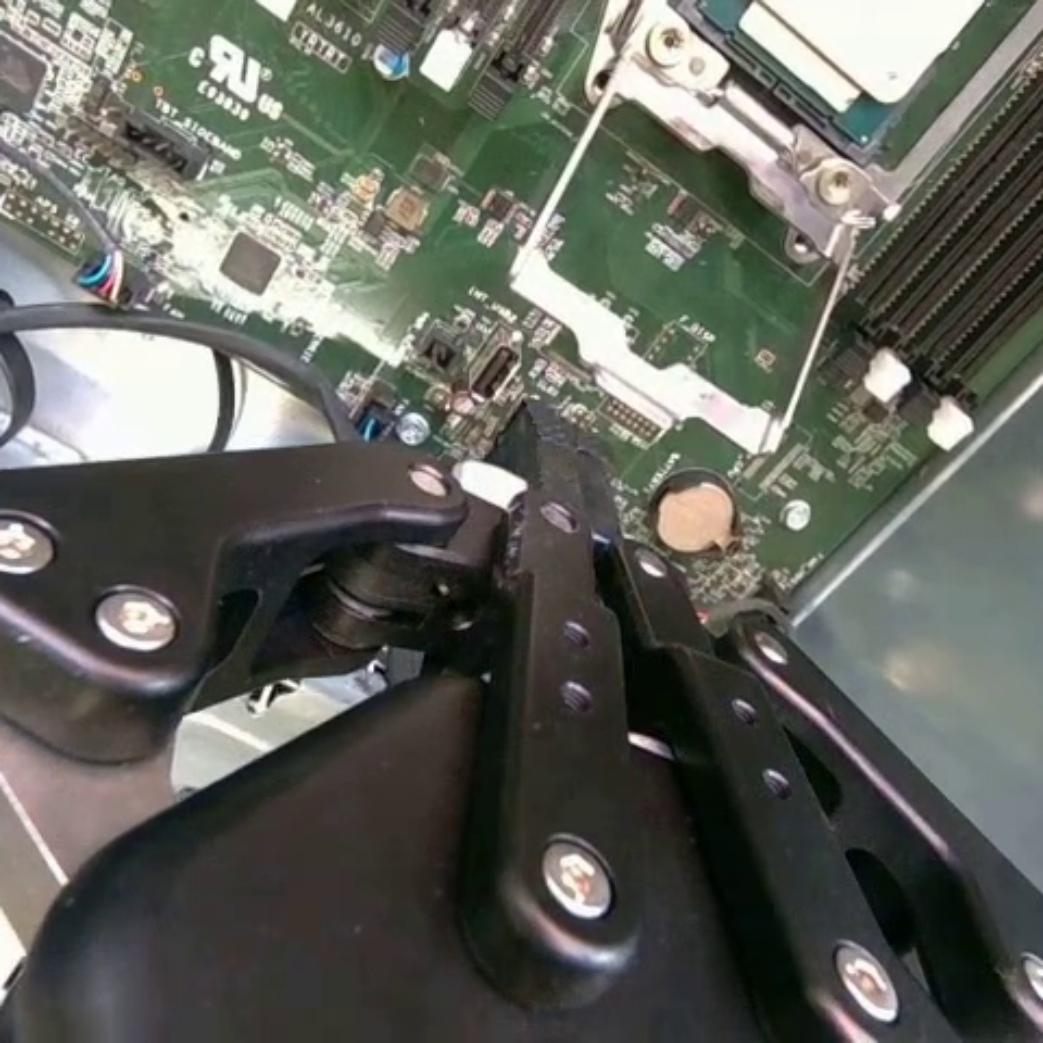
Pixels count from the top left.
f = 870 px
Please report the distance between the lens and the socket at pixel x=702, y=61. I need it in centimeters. 17.1
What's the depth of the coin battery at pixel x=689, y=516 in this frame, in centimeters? 21.8
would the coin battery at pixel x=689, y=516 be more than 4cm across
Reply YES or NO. NO
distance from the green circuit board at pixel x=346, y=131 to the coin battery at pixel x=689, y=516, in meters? 0.120
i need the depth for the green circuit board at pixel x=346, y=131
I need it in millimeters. 181
